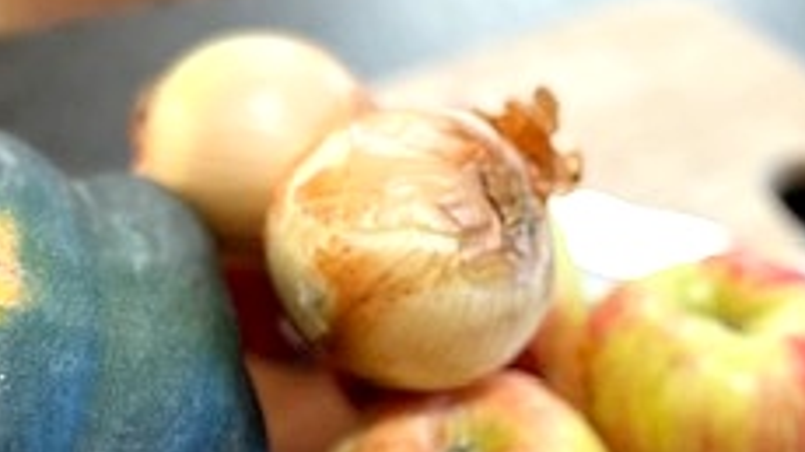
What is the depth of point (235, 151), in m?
0.536
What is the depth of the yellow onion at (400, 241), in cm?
46.2
